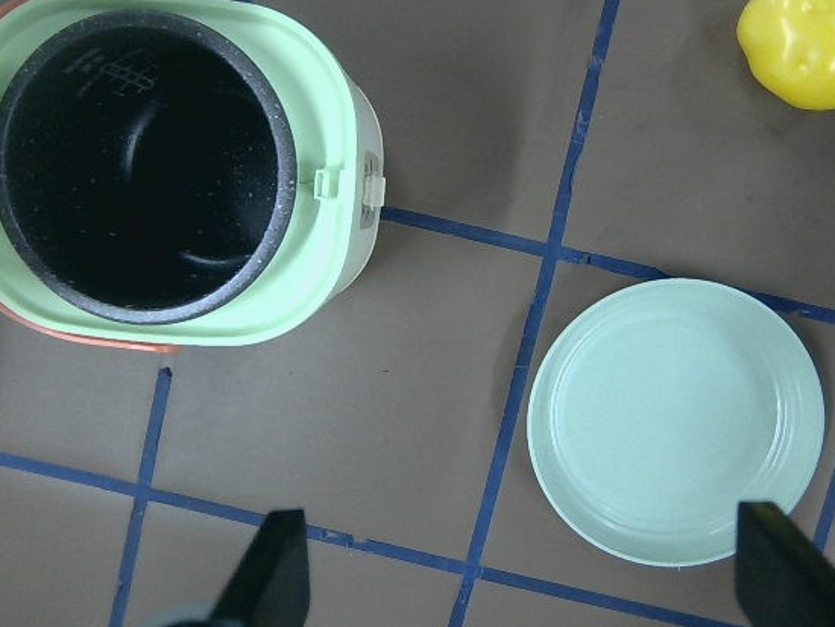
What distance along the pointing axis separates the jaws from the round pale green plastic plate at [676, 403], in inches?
12.9 inches
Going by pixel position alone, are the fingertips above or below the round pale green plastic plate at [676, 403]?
below
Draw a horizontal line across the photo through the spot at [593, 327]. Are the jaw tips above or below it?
below
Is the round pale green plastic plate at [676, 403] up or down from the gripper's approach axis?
down
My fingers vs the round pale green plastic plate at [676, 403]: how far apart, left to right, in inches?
right by 5.3 inches
